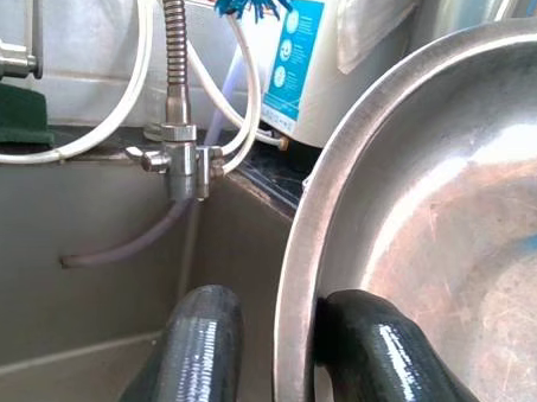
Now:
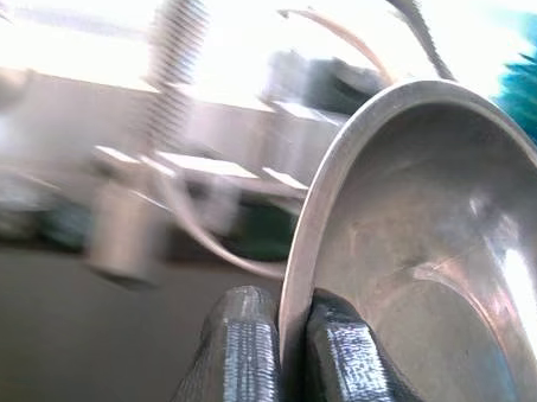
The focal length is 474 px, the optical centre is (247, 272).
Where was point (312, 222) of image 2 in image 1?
moved
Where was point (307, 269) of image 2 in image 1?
moved
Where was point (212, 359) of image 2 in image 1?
on the gripper
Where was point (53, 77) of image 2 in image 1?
out of view
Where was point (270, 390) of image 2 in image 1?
on the gripper
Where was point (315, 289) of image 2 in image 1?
on the gripper
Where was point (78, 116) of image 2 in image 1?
out of view
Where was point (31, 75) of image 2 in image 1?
out of view
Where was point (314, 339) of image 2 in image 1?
on the gripper
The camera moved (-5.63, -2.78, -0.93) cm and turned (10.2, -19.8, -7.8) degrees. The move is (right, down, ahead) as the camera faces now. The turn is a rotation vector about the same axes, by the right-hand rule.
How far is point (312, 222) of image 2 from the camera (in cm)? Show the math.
In image 1: it moved, so can't triangulate
Depth by eye ≈ 8.9 cm
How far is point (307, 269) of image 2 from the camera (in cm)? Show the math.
In image 1: it moved, so can't triangulate
Depth by eye ≈ 8.5 cm
